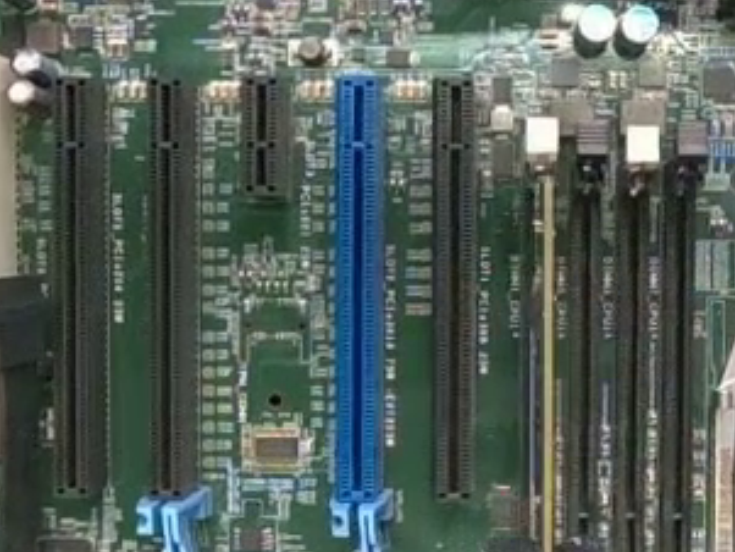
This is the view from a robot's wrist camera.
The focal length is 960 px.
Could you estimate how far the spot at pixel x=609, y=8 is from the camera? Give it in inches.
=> Around 8.1 in.
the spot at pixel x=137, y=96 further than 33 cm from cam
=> No.
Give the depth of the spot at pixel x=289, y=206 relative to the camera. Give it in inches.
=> Roughly 8.6 in.
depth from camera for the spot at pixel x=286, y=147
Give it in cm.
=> Approximately 21.2 cm.
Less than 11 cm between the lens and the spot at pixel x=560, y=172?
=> No.
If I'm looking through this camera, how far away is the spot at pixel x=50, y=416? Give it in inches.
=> Roughly 8.9 in.
